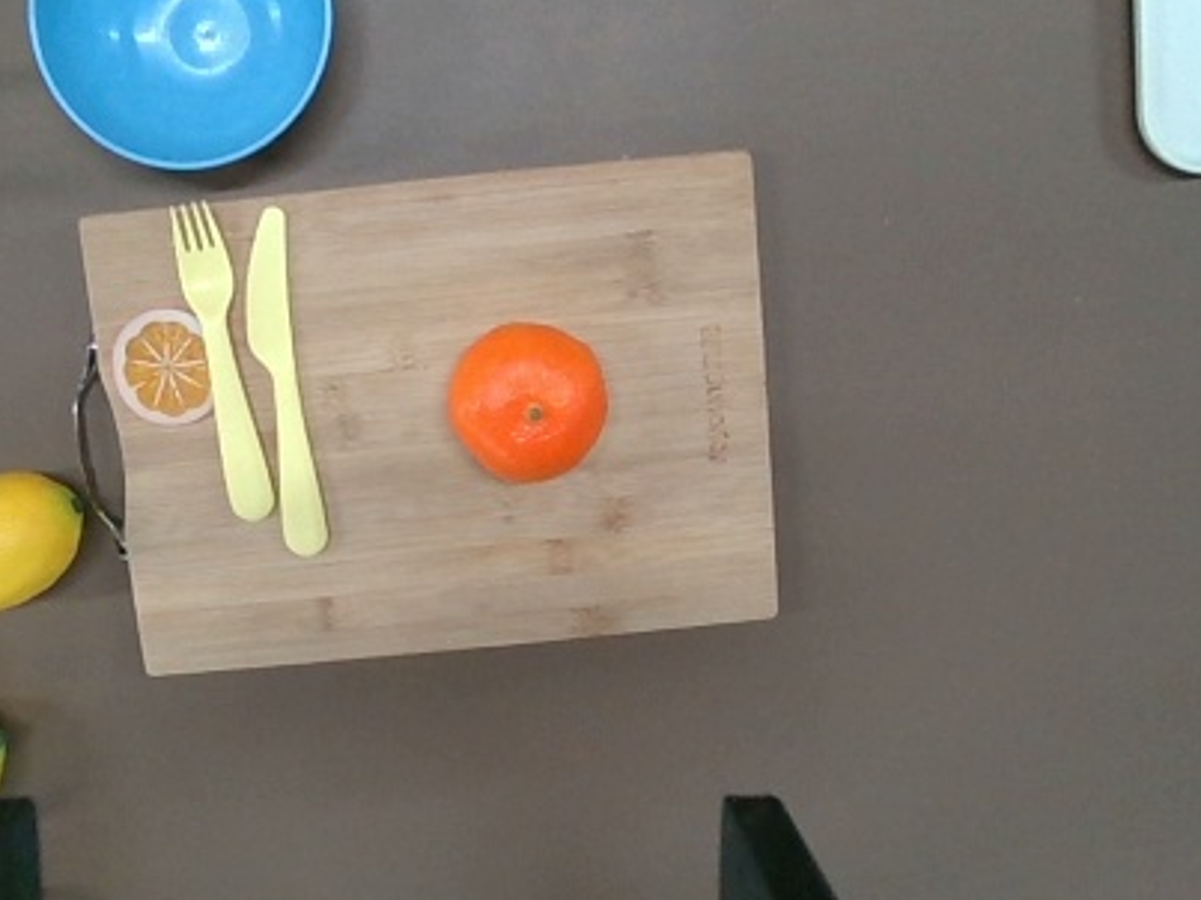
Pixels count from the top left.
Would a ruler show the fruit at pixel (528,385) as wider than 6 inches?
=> No
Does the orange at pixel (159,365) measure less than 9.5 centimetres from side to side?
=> Yes
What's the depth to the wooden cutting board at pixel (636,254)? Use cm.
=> 56.8 centimetres
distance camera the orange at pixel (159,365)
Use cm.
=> 57.1 centimetres
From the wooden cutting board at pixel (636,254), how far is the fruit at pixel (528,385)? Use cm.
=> 9.7 centimetres
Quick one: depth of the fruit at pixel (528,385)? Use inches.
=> 20.5 inches
